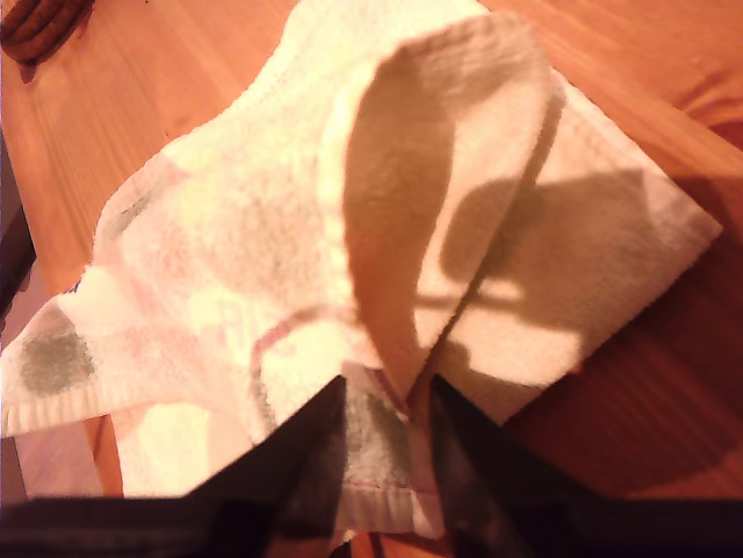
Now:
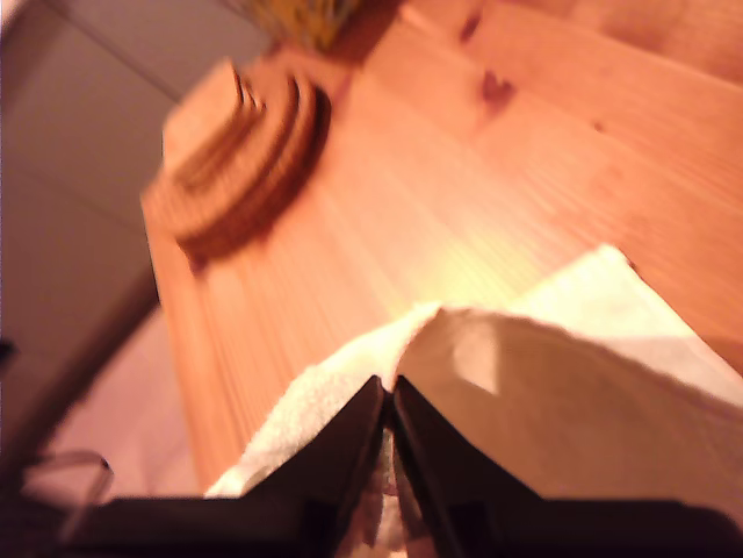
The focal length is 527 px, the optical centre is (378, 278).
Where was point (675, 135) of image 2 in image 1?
out of view
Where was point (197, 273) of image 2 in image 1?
[27, 75]
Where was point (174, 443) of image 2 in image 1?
hidden
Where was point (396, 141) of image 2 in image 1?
out of view
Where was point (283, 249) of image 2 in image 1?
[102, 24]
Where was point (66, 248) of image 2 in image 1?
out of view
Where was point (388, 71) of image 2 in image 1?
out of view
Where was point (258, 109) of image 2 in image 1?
out of view
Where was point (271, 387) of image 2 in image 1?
[98, 169]
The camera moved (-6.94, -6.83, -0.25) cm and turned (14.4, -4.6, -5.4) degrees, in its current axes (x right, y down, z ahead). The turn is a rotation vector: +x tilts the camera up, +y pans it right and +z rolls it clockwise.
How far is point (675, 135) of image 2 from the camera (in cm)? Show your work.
Match in image 1: out of view, so can't triangulate
Depth by eye ≈ 25.0 cm
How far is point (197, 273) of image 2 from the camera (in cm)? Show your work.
Match in image 1: (27, 75)
Lens distortion: small
Corrected for the turn = (27, 75) rotated by (-14.4, 4.6, 5.4) degrees = (117, 196)
Disparity in x = 117 - 197 = -80 px
Pixels from centre = 117 - 378 = -261 px
Depth = (focal length × move right - pixels from centre × move ahead) / disparity = (527 × (-6.94) - (-261) × (-0.25)) / (-80) = (-3657.38 - 65.25) / (-80) = -3722.63 / (-80) = 46.5 cm
